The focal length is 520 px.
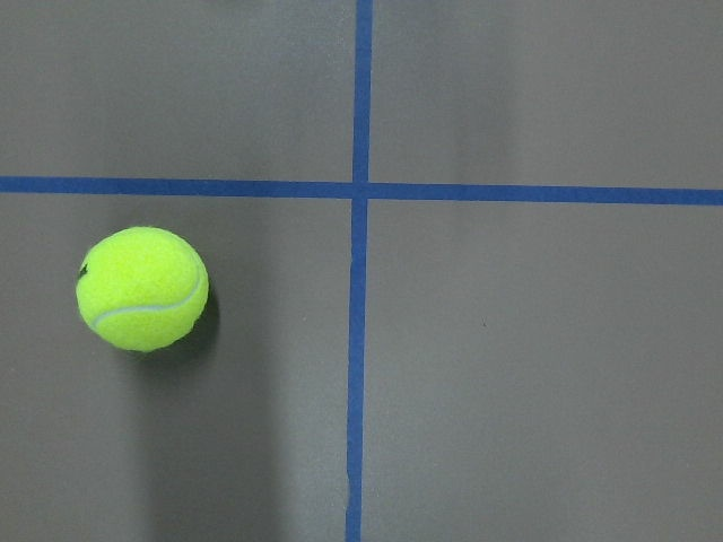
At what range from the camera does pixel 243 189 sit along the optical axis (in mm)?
326

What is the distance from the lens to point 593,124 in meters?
0.328

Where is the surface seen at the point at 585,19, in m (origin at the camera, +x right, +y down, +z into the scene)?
(0.140, -0.156, 0.324)

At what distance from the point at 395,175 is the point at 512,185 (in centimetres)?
7.4

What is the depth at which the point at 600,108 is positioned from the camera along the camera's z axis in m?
0.328

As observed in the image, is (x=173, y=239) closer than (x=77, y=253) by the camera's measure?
Yes

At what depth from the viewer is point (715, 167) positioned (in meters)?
0.332

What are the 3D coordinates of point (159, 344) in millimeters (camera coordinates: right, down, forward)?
(-110, 41, 283)

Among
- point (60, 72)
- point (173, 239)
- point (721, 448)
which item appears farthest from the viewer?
point (721, 448)

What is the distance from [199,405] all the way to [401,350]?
0.134 m

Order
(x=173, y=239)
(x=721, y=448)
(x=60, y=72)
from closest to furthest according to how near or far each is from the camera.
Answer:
(x=173, y=239) → (x=60, y=72) → (x=721, y=448)

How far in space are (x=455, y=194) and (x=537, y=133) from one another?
0.064 metres

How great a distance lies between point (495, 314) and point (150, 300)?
0.675ft

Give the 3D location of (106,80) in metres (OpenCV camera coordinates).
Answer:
(-0.156, -0.116, 0.319)

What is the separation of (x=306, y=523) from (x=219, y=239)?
0.632ft

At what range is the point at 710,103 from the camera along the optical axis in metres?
0.329

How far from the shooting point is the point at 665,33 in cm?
32.6

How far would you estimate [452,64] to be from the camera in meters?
0.324

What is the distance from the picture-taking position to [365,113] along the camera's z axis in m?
0.324

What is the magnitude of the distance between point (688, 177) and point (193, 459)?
36.5 centimetres

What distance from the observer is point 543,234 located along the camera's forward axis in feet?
1.089

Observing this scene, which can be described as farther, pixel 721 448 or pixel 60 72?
pixel 721 448
